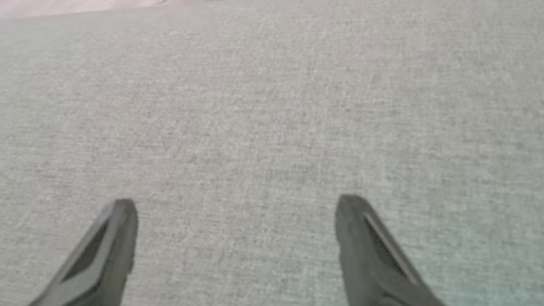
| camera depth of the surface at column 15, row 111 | 20.8 cm |
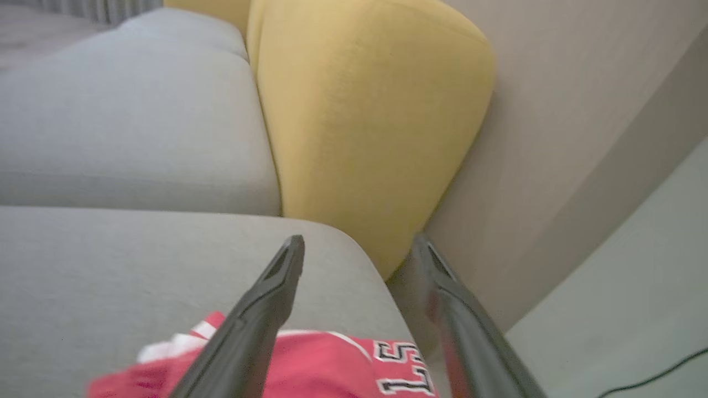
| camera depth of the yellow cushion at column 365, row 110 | 38.0 cm |
